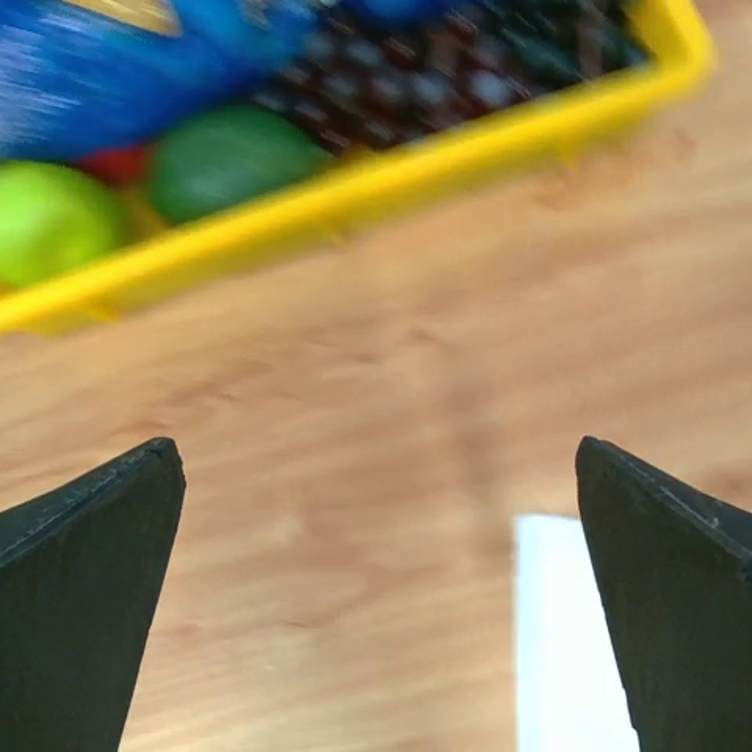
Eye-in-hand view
**Is the darker green fruit at (234, 155) sitting left or right of the fingertips?**
left

**The yellow tray at (547, 129) — left of the gripper or not? Return a boolean.**
false

**What's the along-axis gap between the gripper tips and the green apple at (44, 215) (centimeters)? Say it as you would aloud.**
seventeen centimetres

